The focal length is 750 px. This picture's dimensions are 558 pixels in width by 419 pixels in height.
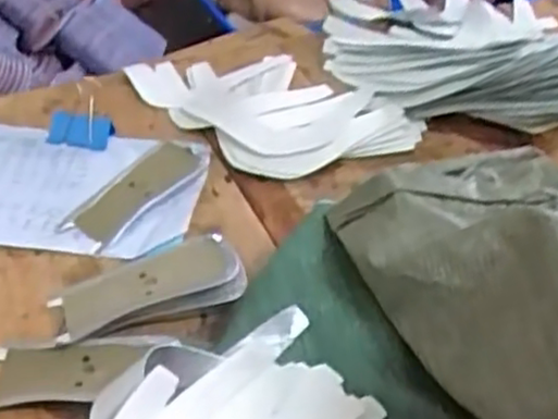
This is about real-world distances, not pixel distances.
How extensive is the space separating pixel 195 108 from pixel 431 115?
0.205 metres

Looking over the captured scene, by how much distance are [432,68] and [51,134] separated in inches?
13.45

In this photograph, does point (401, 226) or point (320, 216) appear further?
point (320, 216)

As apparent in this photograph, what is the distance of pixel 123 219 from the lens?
0.536m

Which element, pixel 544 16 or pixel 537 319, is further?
pixel 544 16

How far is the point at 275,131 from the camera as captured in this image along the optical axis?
0.613 m

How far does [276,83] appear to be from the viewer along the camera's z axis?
2.216 ft

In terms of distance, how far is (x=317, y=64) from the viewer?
2.374 feet

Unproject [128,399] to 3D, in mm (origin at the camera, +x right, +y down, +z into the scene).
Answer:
(-75, 95, 373)

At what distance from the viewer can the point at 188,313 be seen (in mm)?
468

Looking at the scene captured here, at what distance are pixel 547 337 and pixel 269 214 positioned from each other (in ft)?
0.910

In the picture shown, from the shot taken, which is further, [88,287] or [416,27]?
[416,27]

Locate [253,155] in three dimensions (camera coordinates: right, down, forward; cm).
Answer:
(-2.0, -4.3, 58.8)

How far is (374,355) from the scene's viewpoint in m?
0.430

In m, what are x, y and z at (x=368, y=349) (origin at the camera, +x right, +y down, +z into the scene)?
(0.051, 0.080, 0.432)

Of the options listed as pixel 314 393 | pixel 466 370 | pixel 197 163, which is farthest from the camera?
pixel 197 163

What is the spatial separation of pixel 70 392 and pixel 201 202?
0.630 feet

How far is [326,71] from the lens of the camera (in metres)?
0.710

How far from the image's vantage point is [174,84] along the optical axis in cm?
68.7

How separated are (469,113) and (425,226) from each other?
0.241 meters

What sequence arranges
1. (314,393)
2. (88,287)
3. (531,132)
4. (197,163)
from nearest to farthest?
(314,393)
(88,287)
(197,163)
(531,132)

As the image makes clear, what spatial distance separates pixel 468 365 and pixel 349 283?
10.4 cm

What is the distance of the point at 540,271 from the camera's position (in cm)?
34.4
